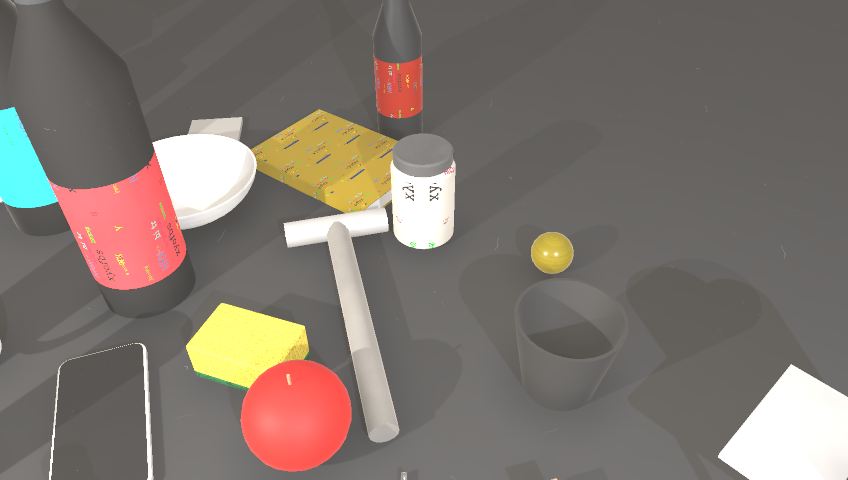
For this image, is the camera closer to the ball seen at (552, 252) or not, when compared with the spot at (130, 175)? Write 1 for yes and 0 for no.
0
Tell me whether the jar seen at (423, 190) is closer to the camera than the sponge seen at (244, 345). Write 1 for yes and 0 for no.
0
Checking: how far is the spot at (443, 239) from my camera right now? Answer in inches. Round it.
28
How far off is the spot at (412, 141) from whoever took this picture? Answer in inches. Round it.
26
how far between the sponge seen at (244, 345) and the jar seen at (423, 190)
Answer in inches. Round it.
9
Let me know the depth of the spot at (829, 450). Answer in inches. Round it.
17
